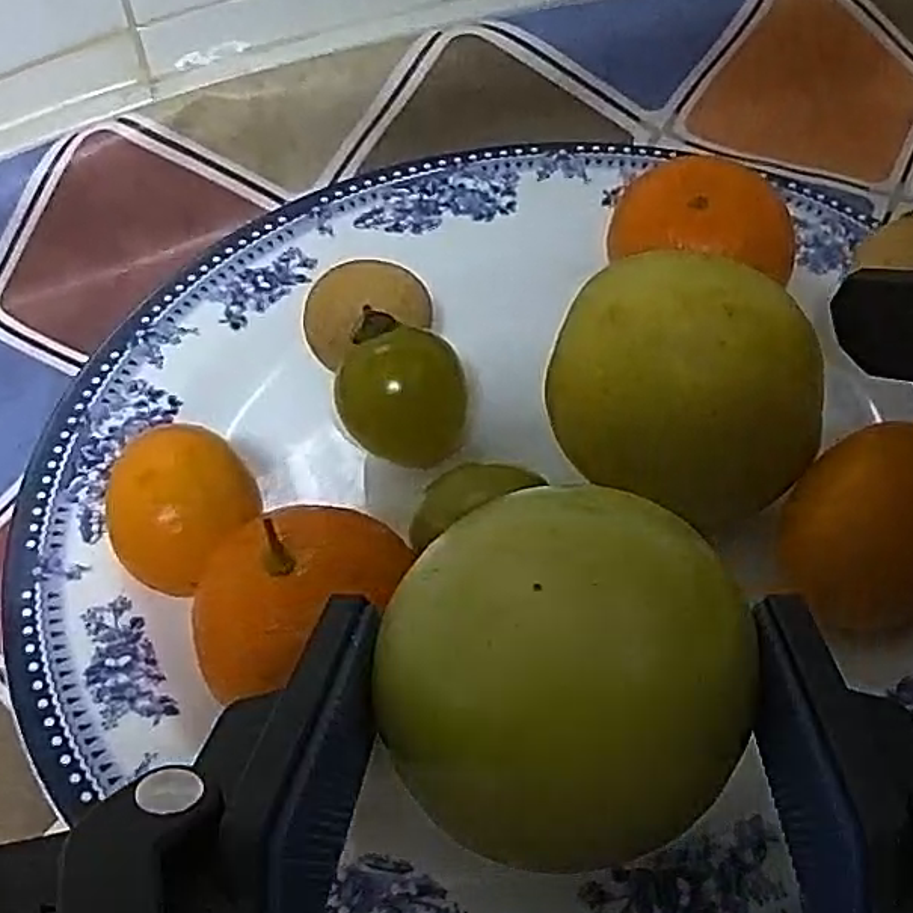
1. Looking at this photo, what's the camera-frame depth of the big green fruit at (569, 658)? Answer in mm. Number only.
93
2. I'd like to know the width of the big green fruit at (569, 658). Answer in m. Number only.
0.044
